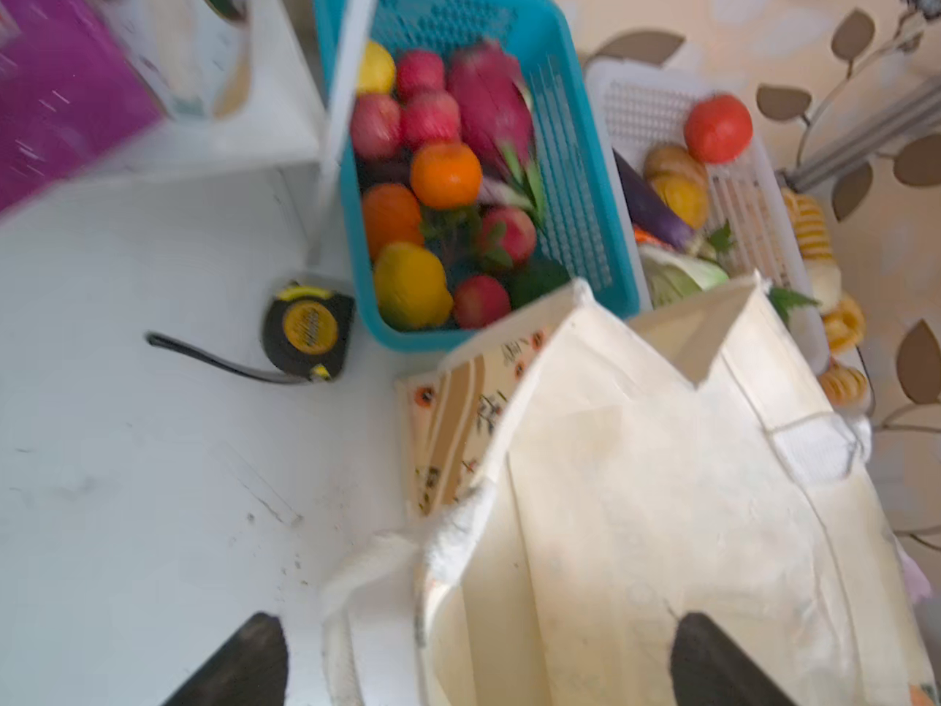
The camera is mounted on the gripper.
In the direction the gripper is pointing, would moving 0.1 m take the fingertips beyond the tape measure at 310,324? Return JSON.
Answer:
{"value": false}
Can you tell if your hand is to the left of the tape measure at 310,324? Return JSON.
Answer:
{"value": false}
